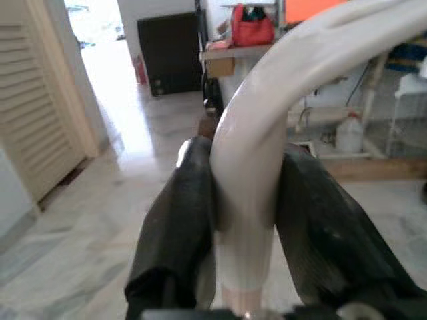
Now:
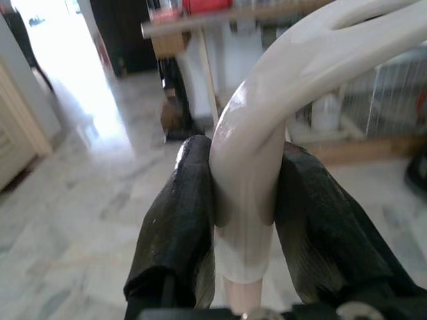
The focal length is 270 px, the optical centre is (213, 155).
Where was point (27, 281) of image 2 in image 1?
[87, 255]
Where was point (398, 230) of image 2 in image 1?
[414, 236]
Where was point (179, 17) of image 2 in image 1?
[228, 48]
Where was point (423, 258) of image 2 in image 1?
out of view
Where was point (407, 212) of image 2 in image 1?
[422, 222]
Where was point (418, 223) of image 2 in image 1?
out of view
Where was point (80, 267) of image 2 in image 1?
[132, 247]
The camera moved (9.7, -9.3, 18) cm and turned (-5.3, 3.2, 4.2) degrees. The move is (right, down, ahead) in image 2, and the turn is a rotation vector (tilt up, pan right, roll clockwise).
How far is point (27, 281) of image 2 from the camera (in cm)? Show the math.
In image 1: (87, 255)
Lens distortion: small
With the camera's turn undone = (87, 255) rotated by (5.3, -3.2, -4.2) degrees = (79, 239)
Disparity in x = 79 − 27 = 52 px
Pixels from centre = 79 − 213 = -134 px
Depth = (focal length × move right − pixels from centre × move ahead) / disparity = (270 × 9.7 − (-134) × 18) / 52 = (2619 − (-2412)) / 52 = 5031 / 52 = 96.8 cm
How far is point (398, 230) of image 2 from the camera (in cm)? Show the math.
In image 1: (414, 236)
Lens distortion: small
With the camera's turn undone = (414, 236) rotated by (5.3, -3.2, -4.2) degrees = (392, 194)
Disparity in y = 194 − 230 = -36 px
Pixels from centre = 194 − 155 = 39 px
Depth = (focal length × move down − pixels from centre × move ahead) / disparity = (270 × (-9.3) − 39 × 18) / (-36) = (-2511 − 702) / (-36) = -3213 / (-36) = 89.2 cm
